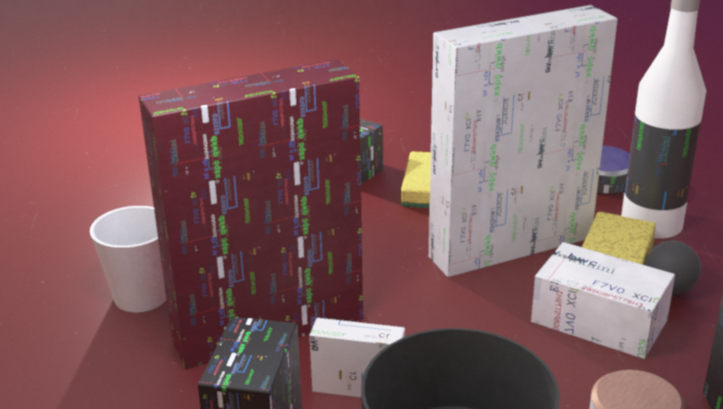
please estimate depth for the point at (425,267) 119.0 centimetres
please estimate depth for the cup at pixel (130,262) 107.5 centimetres
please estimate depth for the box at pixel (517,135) 111.5 centimetres
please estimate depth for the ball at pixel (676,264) 109.7 centimetres
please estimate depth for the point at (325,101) 95.4 centimetres
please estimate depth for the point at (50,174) 140.9 centimetres
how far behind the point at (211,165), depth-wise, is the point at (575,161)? 23.5 centimetres
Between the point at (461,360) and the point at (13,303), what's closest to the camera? the point at (461,360)
